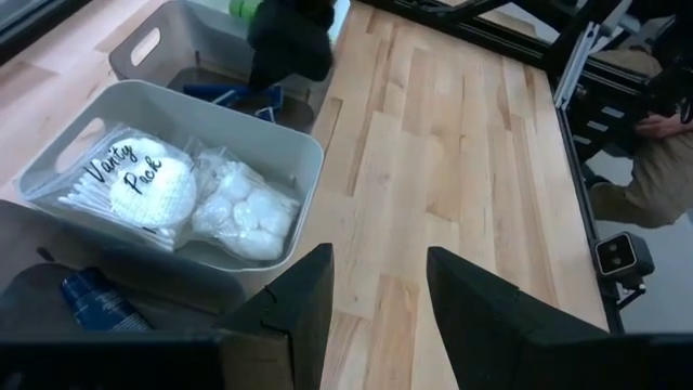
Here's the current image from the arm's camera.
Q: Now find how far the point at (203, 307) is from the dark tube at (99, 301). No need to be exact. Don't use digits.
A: seven centimetres
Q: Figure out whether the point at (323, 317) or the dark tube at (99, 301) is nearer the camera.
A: the point at (323, 317)
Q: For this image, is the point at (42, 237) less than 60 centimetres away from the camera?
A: yes
